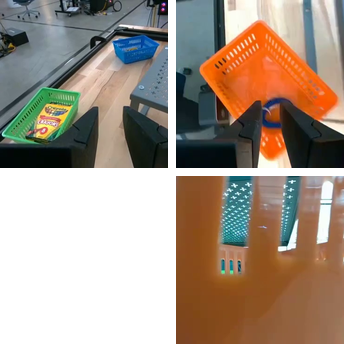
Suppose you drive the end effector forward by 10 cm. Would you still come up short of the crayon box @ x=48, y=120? Yes.
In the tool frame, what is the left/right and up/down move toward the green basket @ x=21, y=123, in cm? Left: 17.6 cm / down: 13.6 cm.
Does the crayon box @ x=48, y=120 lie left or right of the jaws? Left.
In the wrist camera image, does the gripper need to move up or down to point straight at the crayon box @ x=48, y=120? Down.
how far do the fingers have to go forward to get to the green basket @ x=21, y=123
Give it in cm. 18.3 cm.
